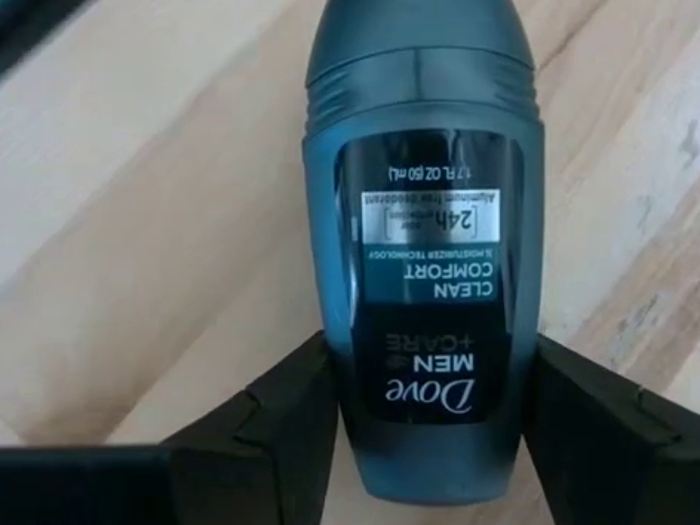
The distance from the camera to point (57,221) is 12.7 cm.
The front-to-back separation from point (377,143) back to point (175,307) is 4.3 cm.
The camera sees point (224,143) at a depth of 13.0 cm.
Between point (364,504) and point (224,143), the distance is 9.6 cm.
